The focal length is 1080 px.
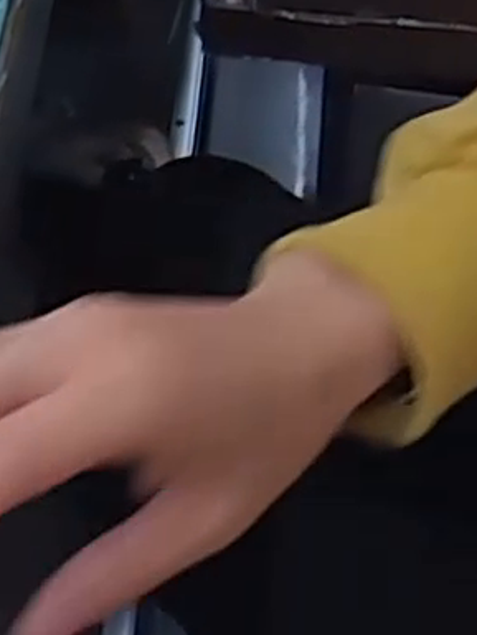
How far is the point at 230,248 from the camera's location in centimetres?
93.6

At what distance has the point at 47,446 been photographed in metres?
0.238

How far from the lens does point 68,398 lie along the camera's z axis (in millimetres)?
242

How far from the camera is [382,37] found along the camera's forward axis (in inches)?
24.95

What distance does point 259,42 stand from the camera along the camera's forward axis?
2.150 ft

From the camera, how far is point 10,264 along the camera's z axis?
89.0cm

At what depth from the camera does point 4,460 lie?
0.234m

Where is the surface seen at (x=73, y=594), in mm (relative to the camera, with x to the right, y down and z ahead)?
(-37, 62, 254)

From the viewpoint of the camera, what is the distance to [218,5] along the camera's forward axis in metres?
0.636

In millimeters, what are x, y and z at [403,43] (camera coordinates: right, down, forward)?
(101, -167, 638)

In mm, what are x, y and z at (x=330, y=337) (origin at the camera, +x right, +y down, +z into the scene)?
(24, 5, 283)

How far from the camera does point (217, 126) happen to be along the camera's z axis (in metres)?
1.307

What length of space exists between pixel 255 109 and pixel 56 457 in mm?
1097

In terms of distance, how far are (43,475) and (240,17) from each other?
0.457 meters
